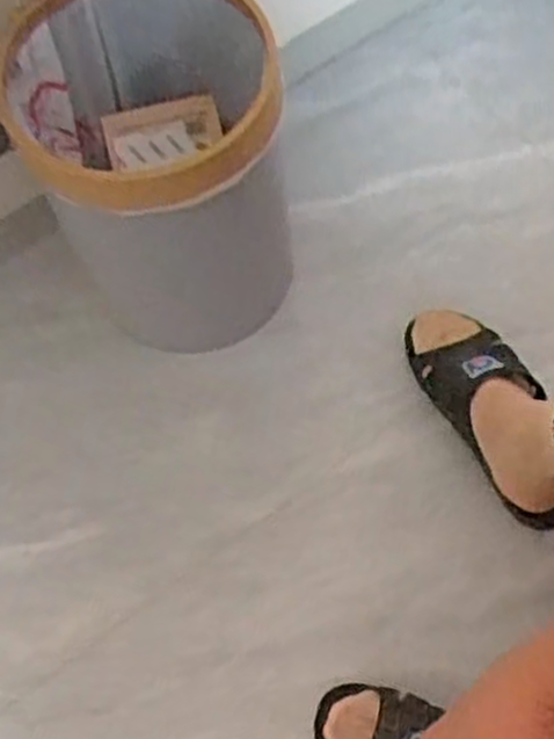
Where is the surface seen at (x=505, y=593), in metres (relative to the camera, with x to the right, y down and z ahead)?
(0.211, 0.206, 0.840)

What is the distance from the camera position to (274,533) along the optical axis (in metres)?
0.899

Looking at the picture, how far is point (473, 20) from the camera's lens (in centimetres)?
106.6

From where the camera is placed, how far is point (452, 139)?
106.0 cm

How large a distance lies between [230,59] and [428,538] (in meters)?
0.473

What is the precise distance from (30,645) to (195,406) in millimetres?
274

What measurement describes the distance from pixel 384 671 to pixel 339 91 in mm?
638

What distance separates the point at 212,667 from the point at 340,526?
177 millimetres

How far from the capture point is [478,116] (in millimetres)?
1051

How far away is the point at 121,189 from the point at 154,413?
0.953 ft

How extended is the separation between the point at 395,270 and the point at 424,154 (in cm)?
17.9

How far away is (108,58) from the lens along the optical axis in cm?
86.8

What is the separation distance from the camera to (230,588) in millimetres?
877

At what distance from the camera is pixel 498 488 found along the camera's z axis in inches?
34.12

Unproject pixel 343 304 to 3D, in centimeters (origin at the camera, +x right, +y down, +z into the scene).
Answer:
(7.0, -6.8, 97.7)

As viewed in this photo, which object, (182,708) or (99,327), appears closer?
(182,708)

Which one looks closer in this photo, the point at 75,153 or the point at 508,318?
the point at 75,153

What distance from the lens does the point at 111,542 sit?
2.932ft

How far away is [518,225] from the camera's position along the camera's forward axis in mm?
1000

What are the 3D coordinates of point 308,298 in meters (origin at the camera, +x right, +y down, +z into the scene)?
(0.034, -0.074, 0.978)
